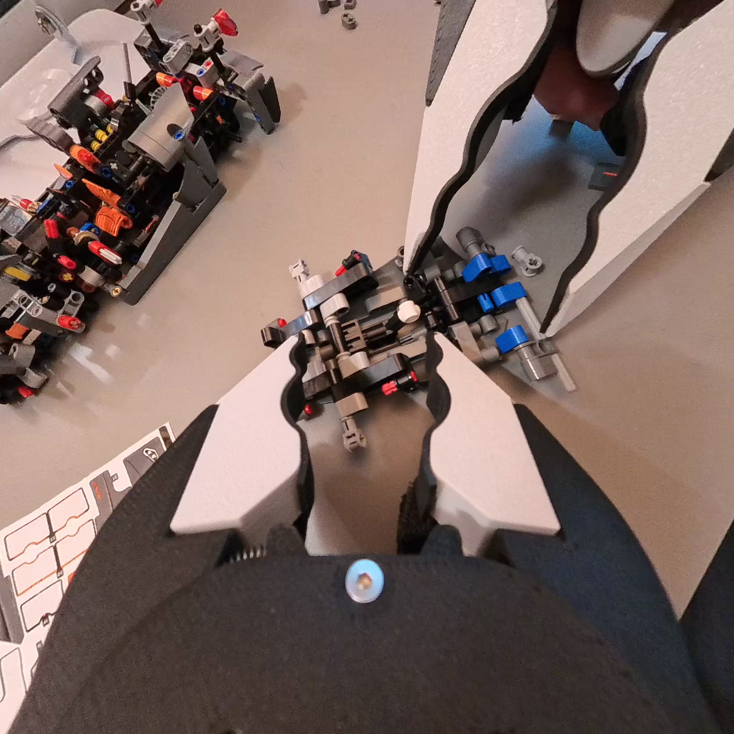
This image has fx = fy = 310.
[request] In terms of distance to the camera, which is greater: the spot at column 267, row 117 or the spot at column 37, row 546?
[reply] The spot at column 267, row 117
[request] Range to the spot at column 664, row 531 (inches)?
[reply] 4.8 in
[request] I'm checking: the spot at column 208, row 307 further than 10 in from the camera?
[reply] No
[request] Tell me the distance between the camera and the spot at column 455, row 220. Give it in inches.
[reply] 7.0 in
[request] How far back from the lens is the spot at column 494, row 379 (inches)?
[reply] 5.9 in
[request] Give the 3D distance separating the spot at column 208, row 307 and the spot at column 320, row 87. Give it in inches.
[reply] 7.3 in
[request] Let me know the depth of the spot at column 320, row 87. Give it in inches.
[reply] 9.0 in
